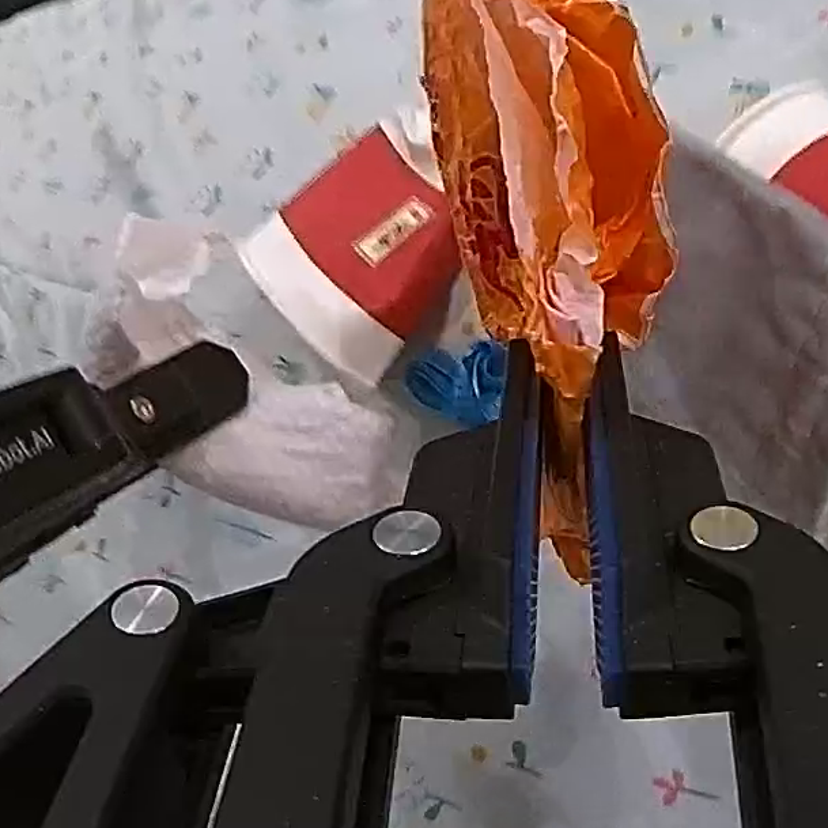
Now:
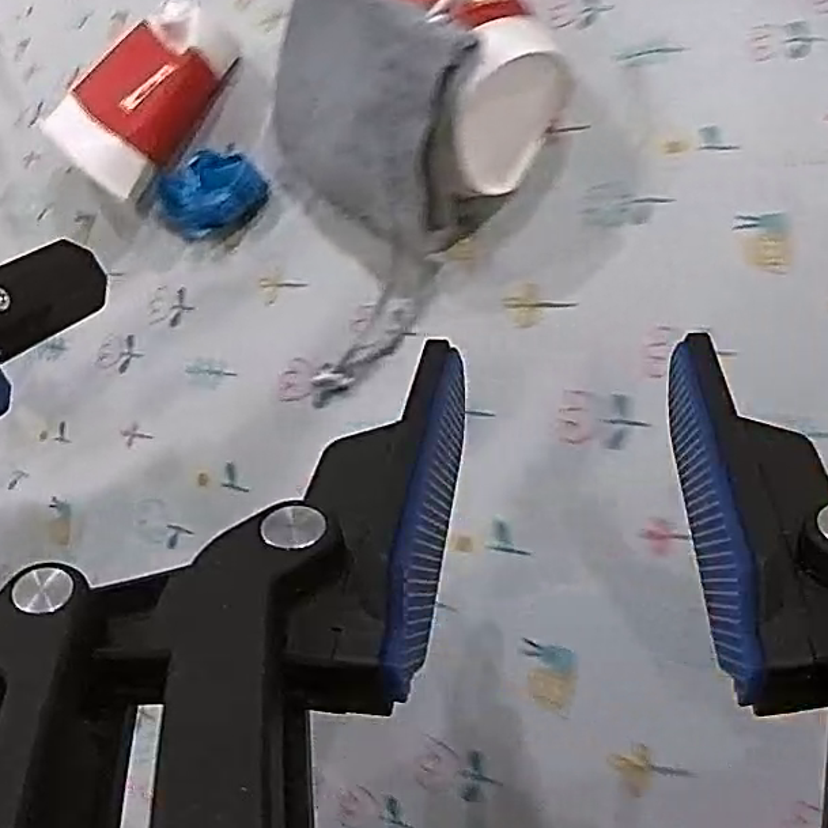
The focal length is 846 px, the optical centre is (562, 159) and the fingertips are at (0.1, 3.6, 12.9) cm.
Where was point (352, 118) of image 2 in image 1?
[728, 359]
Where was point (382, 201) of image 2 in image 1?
[766, 475]
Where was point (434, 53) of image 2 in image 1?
out of view
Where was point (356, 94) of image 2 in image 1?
[736, 328]
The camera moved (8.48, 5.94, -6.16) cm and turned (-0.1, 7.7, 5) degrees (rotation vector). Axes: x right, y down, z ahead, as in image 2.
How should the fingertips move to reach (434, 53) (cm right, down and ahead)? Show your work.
Same point in image 1: out of view, so can't triangulate
Depth by eye ≈ 23.7 cm
Right of the camera = (x − centre x) × depth ÷ focal length = (434 − 562) × 23.7 ÷ 846 = -3.6 cm
Down from the camera = (y − centre y) × depth ÷ focal length = (53 − 159) × 23.7 ÷ 846 = -3.0 cm
Offset = (right, down, depth) − fingertips = (-3.6, -3.0, 23.7) − (0.1, 3.6, 12.9) = (-3.7, -6.6, 10.8) cm
Is that point where the fingertips would close? no
